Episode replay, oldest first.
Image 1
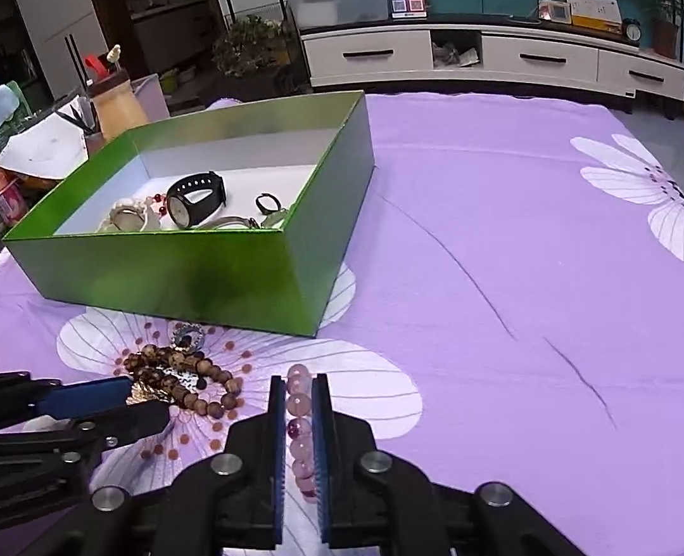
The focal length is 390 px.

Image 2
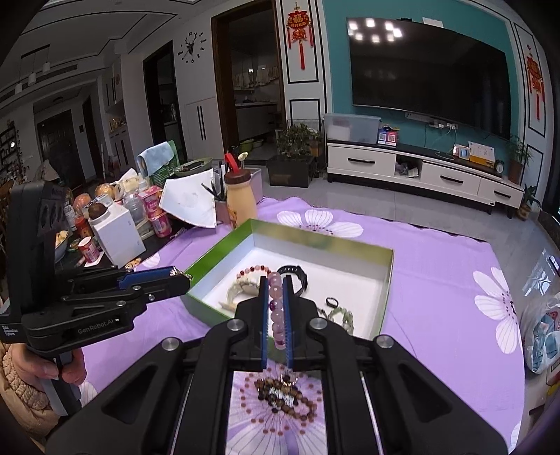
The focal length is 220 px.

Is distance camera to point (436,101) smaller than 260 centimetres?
yes
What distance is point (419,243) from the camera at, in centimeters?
42 centimetres
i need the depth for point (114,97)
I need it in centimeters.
255 centimetres
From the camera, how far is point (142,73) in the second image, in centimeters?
250 centimetres
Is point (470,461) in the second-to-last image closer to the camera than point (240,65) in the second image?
yes
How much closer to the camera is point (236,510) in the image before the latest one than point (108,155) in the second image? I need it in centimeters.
320 centimetres
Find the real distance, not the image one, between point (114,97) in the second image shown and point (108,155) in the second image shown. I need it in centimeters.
125 centimetres
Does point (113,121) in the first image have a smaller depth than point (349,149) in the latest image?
yes
